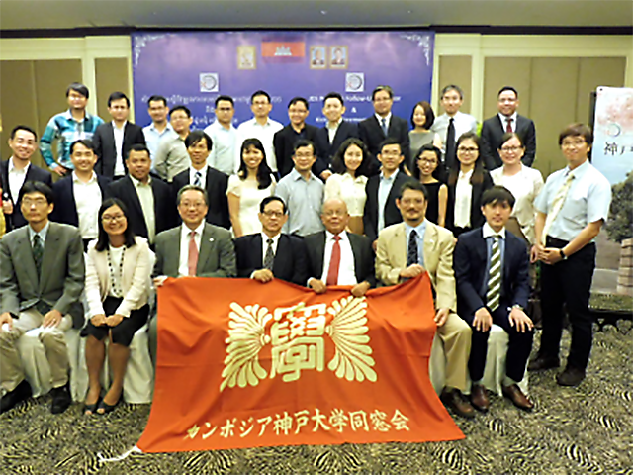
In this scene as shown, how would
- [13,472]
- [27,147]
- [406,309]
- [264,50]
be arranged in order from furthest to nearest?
[264,50] > [27,147] > [406,309] > [13,472]

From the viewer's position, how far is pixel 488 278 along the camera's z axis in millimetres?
3039

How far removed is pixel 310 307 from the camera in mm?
2887

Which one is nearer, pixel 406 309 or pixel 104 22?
pixel 406 309

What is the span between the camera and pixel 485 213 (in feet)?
10.2

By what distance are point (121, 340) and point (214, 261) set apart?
2.35 ft

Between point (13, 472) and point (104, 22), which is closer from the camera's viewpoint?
point (13, 472)

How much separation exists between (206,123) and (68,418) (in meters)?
4.80

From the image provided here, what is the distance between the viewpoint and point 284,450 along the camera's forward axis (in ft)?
7.85

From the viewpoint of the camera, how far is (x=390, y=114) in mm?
4559

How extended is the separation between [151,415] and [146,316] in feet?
2.35

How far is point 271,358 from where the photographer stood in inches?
106

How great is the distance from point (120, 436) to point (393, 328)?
1.57 metres

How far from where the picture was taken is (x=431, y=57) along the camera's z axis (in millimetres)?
6688

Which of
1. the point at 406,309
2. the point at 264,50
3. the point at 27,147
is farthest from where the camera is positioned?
the point at 264,50

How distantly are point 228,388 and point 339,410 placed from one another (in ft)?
1.99

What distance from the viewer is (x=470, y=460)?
92.0 inches

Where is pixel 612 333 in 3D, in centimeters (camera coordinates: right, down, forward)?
(255, 83, 421)

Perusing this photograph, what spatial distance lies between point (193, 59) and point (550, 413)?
5.93 meters

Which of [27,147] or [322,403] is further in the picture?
[27,147]

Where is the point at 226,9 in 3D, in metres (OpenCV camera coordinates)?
(-1.13, -2.88, 6.18)

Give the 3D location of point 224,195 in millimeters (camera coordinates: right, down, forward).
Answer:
(-745, -339, 3941)

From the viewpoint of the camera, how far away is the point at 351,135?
14.7ft
